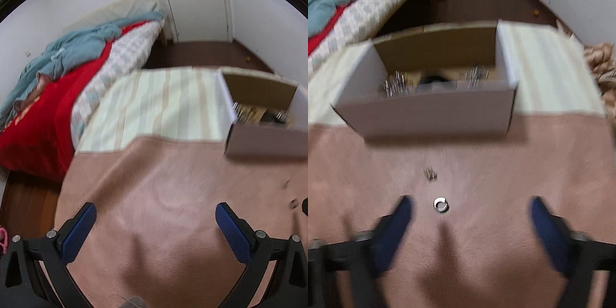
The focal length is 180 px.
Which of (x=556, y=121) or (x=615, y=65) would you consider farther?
(x=615, y=65)

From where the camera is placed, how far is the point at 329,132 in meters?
0.226

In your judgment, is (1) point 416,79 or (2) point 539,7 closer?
(1) point 416,79

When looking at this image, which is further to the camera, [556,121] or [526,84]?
[526,84]

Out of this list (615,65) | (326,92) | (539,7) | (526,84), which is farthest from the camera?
(539,7)

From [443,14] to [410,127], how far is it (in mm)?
1618

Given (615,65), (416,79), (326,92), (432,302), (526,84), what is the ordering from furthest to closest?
(615,65)
(326,92)
(416,79)
(526,84)
(432,302)

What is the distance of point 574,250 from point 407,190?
15.7cm

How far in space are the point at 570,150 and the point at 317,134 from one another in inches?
13.65

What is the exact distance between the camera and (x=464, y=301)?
127mm

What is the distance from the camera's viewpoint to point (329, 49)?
0.368 m

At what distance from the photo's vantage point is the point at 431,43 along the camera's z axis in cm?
21.0

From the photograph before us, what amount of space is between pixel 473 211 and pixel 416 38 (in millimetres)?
218

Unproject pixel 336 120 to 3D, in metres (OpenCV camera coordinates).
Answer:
(-0.194, -0.050, 0.233)

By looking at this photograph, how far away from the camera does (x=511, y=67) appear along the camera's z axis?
13.8 centimetres

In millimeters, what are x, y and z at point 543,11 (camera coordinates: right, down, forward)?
(747, -1351, 1227)

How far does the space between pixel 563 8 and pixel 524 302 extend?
1.591m

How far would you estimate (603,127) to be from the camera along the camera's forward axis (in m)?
0.182

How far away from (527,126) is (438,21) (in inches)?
58.73

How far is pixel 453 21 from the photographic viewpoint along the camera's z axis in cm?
119.1

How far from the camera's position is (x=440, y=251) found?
0.150 m

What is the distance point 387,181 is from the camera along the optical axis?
18.5 centimetres

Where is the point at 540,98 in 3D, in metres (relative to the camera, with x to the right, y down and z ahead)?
(0.098, -0.070, 0.209)
